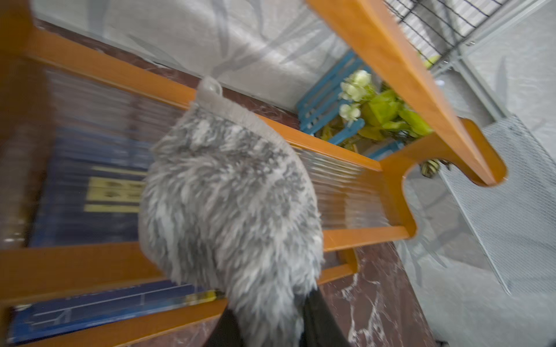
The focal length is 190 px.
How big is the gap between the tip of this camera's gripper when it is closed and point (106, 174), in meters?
0.117

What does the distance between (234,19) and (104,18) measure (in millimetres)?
211

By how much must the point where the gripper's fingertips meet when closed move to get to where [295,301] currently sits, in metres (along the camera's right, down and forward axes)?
(0.005, -0.015, -0.038)

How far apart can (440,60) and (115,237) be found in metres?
0.831

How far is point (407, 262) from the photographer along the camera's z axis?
671 mm

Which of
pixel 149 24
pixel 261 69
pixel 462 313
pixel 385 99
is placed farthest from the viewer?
pixel 462 313

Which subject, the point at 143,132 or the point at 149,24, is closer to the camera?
the point at 143,132

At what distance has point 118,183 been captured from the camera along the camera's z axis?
4.74 inches

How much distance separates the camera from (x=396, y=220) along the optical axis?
0.354 m

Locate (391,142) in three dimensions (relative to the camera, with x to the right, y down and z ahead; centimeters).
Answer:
(29.0, -7.0, 49.3)

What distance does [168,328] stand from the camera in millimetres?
202

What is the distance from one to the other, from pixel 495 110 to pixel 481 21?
0.227 meters

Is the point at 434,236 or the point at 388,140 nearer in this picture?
the point at 388,140

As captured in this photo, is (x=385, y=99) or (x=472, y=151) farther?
(x=385, y=99)

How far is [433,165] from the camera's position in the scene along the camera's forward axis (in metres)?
0.438

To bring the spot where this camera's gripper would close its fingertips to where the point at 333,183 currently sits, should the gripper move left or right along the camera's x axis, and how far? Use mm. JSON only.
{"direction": "right", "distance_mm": 79}

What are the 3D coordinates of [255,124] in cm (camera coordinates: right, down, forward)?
(-0.9, -1.8, 7.9)

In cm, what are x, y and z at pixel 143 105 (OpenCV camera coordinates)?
(-10.1, -4.8, 14.7)

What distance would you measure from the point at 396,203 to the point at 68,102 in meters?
0.448

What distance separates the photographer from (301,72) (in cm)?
52.5

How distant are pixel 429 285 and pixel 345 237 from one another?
635 mm

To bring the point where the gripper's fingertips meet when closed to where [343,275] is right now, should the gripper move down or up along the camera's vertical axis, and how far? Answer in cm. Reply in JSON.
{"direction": "down", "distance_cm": 14.6}

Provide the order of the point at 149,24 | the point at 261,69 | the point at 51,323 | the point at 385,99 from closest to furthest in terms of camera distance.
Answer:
the point at 51,323 → the point at 149,24 → the point at 385,99 → the point at 261,69

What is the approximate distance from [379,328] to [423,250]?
0.345 metres

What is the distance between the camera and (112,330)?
0.585ft

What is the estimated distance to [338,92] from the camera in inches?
19.42

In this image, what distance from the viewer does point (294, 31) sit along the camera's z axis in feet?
1.388
